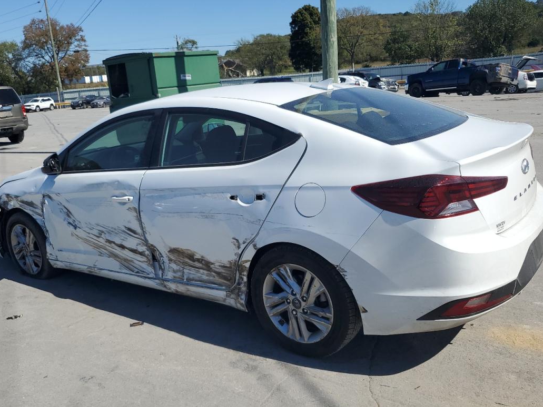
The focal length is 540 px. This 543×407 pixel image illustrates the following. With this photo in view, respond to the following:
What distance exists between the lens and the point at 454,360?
333cm

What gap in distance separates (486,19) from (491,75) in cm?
4001

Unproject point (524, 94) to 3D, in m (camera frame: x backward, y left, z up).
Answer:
(-26.91, -12.42, 5.36)

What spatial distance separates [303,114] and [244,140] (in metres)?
0.42

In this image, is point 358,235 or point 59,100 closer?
point 358,235

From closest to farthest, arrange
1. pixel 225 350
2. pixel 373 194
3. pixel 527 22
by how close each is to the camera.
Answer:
pixel 373 194 → pixel 225 350 → pixel 527 22

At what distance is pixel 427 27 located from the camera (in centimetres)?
6199

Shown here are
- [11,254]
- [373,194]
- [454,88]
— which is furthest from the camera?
[454,88]

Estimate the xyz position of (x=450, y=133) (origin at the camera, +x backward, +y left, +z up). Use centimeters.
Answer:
(-338, -110, 43)

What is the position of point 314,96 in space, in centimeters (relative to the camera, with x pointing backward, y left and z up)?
(-386, -30, 76)

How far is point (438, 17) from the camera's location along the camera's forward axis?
61.6 metres

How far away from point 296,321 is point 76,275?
9.15 feet

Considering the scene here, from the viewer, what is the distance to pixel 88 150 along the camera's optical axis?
4555mm

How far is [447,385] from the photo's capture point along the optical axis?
308cm

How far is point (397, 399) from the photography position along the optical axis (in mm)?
2988

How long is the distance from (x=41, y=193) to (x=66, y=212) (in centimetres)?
39

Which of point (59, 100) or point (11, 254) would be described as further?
point (59, 100)

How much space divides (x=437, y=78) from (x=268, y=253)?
27.1 m

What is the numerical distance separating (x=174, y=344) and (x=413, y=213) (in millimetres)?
1941

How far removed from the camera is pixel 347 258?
3.01 metres

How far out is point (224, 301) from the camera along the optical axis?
3714 millimetres

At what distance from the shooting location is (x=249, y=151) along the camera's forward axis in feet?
11.5

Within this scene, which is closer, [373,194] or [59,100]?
[373,194]
